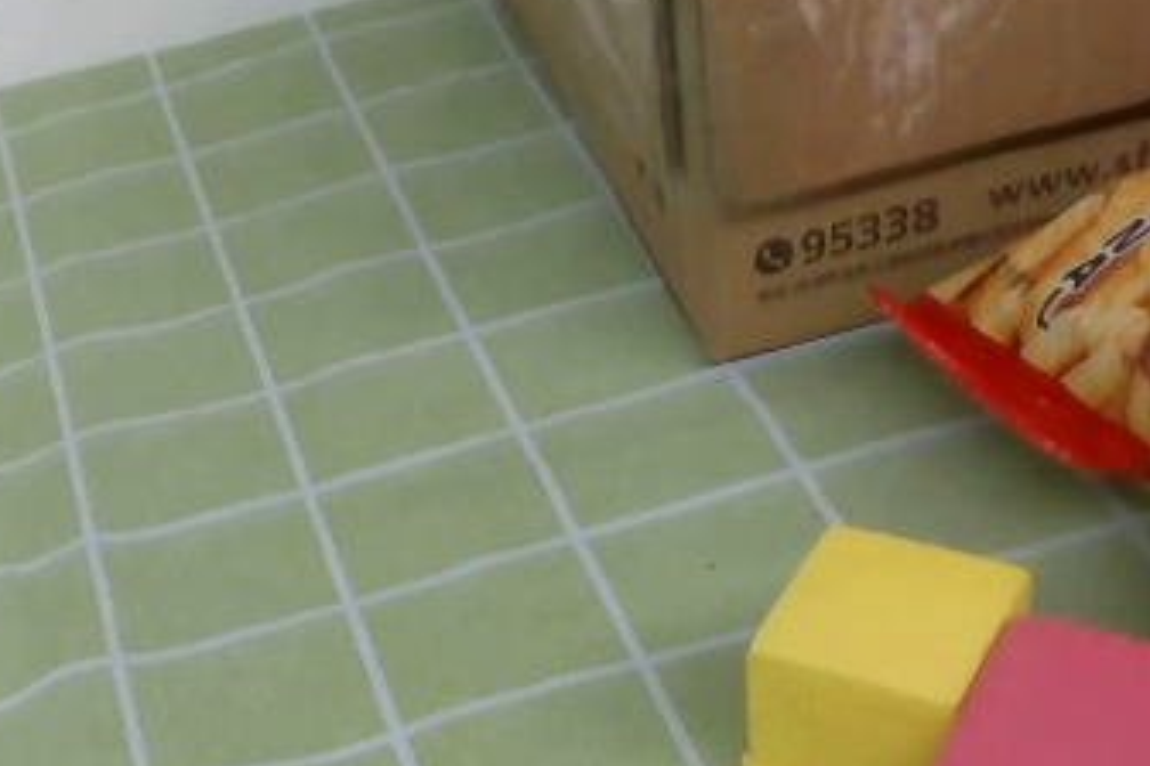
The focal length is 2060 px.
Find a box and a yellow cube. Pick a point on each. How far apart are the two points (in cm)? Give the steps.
Box: pixel (853, 15), depth ~ 40.2 cm
Yellow cube: pixel (884, 627), depth ~ 34.0 cm
Offset across the image ~ 11.8 cm
Depth offset = 40.2 - 34.0 = 6.2 cm
Distance = sqrt(offset across the image**2 + depth offset**2) = sqrt(11.8**2 + 6.2**2) = 13.3 cm
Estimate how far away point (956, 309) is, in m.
0.418
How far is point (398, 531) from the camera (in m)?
0.438
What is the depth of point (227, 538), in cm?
44.8
